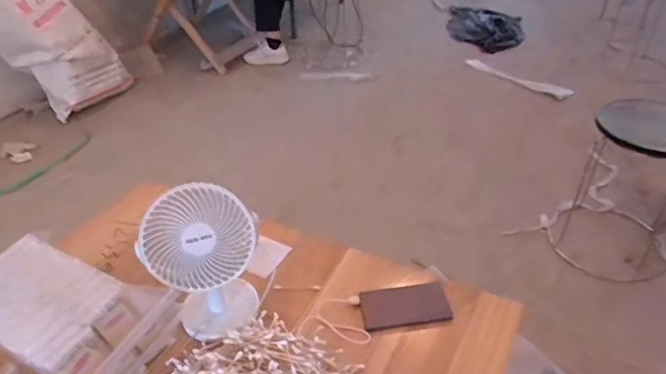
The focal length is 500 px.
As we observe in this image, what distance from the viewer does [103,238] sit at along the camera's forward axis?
3.015ft

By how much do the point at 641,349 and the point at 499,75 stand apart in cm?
172.9

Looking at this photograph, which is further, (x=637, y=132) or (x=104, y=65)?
(x=104, y=65)

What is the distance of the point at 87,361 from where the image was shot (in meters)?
0.576

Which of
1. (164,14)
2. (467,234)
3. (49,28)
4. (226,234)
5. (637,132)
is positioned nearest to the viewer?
(226,234)

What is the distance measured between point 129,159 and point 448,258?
133.6 centimetres

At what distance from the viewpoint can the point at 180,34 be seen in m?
2.735

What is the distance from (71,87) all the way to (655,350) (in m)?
2.382

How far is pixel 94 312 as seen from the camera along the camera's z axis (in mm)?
576

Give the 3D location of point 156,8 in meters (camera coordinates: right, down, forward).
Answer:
(-0.913, -0.924, 2.677)

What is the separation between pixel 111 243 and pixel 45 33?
1.710 meters

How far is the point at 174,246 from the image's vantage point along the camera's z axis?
638 millimetres

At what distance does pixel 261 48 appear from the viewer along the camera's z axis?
9.118 feet

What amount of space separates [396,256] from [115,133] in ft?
4.434

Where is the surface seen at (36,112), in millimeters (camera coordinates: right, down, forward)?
(-1372, -341, 2378)

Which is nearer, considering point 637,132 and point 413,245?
point 637,132

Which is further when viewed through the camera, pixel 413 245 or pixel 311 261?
pixel 413 245

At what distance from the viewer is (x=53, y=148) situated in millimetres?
2099

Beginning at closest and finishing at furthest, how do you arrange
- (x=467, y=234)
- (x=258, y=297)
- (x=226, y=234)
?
(x=226, y=234)
(x=258, y=297)
(x=467, y=234)

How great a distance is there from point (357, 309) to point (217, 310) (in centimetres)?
21.1

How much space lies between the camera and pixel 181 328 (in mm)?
732

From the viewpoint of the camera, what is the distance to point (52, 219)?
69.28 inches

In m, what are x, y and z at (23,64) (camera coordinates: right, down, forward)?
(-1.299, -0.513, 2.174)
